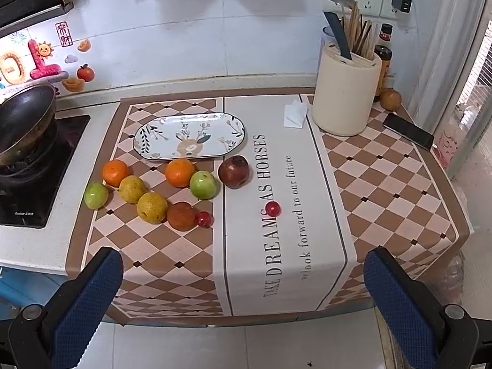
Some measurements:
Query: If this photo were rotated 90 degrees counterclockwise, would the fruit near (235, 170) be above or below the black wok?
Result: Above.
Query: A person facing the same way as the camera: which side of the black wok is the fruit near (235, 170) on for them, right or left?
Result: Right.
